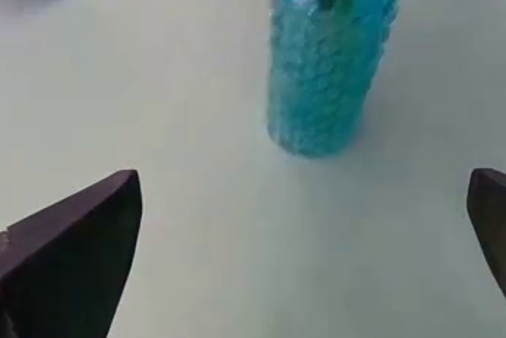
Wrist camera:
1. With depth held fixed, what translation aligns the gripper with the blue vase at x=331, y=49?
18 mm to the right and 12 mm up.
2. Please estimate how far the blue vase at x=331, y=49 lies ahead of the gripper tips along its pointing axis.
99 mm.
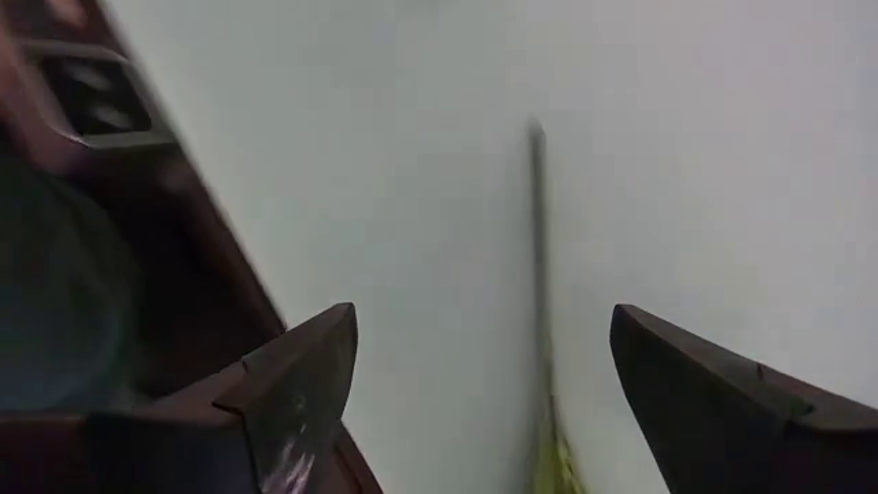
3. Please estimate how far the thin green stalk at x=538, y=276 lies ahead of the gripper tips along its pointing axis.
67 mm.
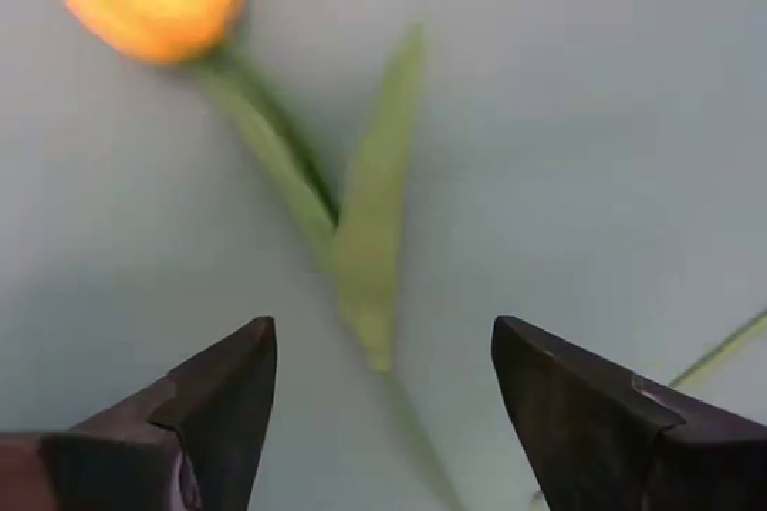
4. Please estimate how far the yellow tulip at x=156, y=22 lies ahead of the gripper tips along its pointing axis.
25 mm.
